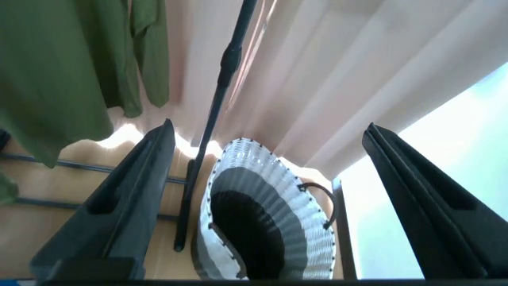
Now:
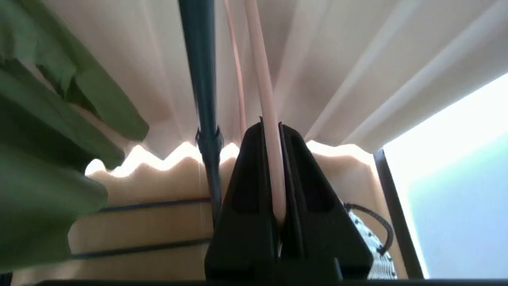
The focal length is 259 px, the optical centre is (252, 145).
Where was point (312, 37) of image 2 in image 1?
[296, 48]
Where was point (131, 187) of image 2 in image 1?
[108, 157]
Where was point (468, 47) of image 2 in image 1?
[402, 85]
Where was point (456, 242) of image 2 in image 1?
[389, 253]
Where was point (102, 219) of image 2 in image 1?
[75, 179]
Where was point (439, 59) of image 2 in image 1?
[383, 92]
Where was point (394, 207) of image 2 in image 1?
[343, 228]
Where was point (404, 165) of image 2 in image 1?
[355, 190]
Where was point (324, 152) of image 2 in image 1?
[290, 171]
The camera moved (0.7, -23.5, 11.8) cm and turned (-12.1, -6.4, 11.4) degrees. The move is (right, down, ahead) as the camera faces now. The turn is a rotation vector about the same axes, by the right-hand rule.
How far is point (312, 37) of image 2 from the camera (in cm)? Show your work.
Same point in image 1: (296, 48)
Lens distortion: small
Corrected for the turn = (296, 48) rotated by (12.1, 6.4, -11.4) degrees = (304, -35)
Shift in y = -35 - 37 = -72 px
Pixels from centre = -35 - 145 = -180 px
Depth = (focal length · move down - pixels from centre · move ahead) / shift = (259 · (-23.5) - (-180) · 11.8) / (-72) = (-6086.5 - (-2124)) / (-72) = -3962.5 / (-72) = 55.0 cm
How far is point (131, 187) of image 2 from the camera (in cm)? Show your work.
Same point in image 1: (108, 157)
Lens distortion: small
Corrected for the turn = (108, 157) rotated by (12.1, 6.4, -11.4) degrees = (143, 127)
Shift in y = 127 - 187 = -60 px
Pixels from centre = 127 - 145 = -18 px
Depth = (focal length · move down - pixels from centre · move ahead) / shift = (259 · (-23.5) - (-18) · 11.8) / (-60) = (-6086.5 - (-212.4)) / (-60) = -5874.1 / (-60) = 97.9 cm
